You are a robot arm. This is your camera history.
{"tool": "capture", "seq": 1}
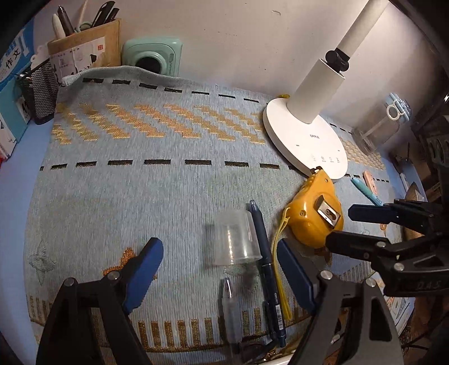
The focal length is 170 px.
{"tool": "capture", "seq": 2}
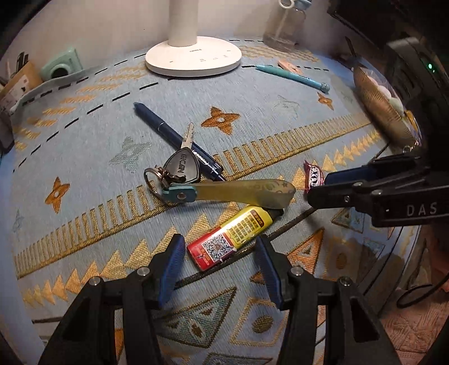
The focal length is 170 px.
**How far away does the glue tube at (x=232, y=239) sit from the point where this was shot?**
122 mm

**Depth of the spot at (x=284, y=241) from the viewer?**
136 mm

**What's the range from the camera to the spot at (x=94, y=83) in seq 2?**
184 mm

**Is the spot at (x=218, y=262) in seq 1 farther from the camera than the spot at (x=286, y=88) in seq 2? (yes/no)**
No

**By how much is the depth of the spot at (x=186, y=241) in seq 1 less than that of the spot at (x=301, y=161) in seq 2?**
34 mm

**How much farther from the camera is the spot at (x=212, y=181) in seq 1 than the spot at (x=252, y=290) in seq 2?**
43 mm

